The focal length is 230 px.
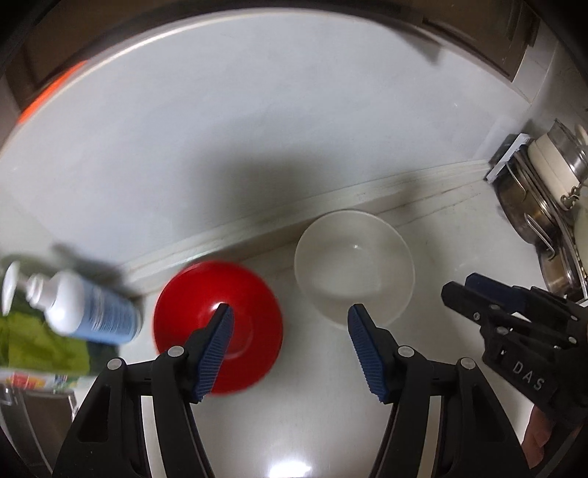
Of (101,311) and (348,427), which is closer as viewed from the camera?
(101,311)

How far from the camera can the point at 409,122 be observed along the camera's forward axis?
0.177 metres

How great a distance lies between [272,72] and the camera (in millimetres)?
103

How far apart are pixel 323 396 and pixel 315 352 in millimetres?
51

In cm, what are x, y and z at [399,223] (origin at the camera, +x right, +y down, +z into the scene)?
(15.8, -3.9, 30.1)

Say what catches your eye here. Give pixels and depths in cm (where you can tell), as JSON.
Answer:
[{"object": "pale countertop", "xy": [316, 386], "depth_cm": 20.9}, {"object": "blue label", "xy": [89, 310]}, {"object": "red bowl", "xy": [254, 294], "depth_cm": 20.4}, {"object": "white bowl", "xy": [355, 265], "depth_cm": 26.8}]

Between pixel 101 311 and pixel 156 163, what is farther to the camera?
pixel 101 311

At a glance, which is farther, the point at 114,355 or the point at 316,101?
the point at 114,355

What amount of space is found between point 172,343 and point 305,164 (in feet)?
0.676

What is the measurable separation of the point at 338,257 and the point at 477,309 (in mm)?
185

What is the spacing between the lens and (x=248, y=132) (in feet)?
0.453

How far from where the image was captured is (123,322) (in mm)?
184

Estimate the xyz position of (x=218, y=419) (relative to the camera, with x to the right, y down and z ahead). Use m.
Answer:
(-0.079, 0.185, 0.187)

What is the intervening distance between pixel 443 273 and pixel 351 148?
0.220 metres

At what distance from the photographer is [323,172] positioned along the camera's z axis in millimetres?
208

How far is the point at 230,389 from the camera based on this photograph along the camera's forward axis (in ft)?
0.506

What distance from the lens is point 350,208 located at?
0.863 ft

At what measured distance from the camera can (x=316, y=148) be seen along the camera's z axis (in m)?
0.176
